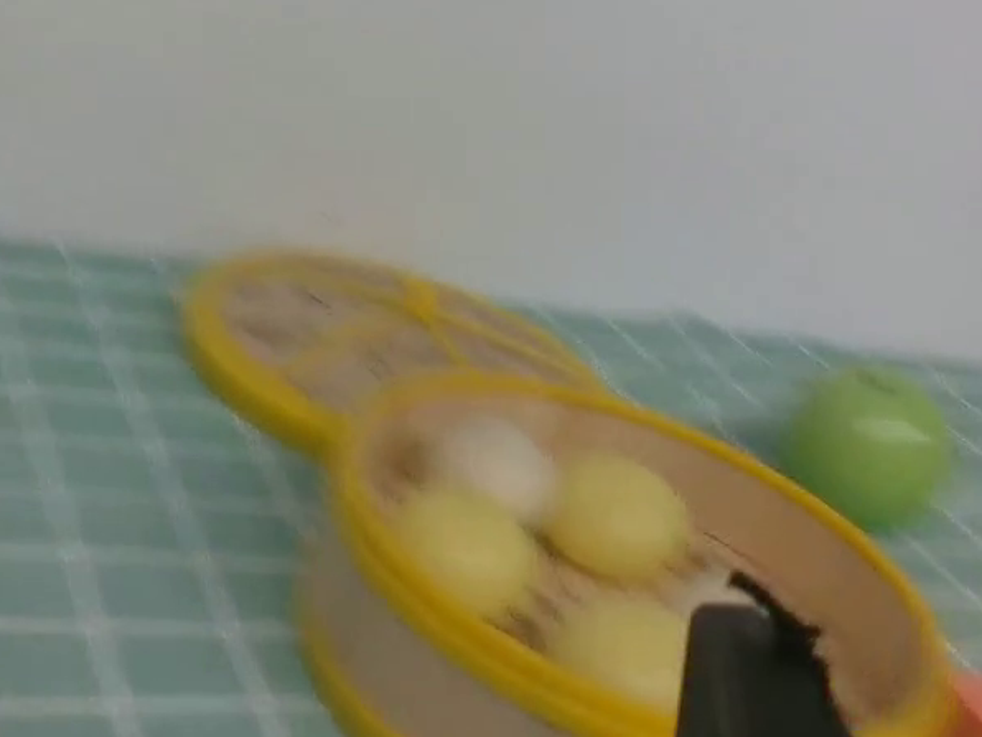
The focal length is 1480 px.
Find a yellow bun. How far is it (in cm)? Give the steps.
Position in the image: (617, 525)
Edges: (555, 498), (692, 540)
Size in pixels = √((692 - 555)² + (540 - 498)²) = 143 px
Real size ≈ 5.7 cm
Distance = focal length · real size / size in pixels = 1480 · 5.7 / 143 = 59.0 cm
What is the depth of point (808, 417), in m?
0.734
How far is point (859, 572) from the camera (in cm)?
58.1
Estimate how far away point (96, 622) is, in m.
0.501
